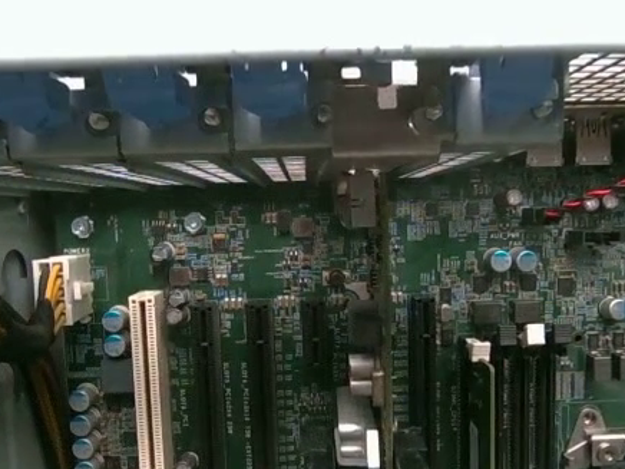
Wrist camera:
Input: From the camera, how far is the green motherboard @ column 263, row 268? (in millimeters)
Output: Close to 215 mm.
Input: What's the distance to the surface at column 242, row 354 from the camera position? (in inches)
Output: The depth is 8.5 in.
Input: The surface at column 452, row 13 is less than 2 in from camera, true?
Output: no
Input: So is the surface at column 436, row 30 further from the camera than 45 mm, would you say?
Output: yes
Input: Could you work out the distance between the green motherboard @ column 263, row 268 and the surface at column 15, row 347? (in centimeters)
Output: approx 8.9 cm
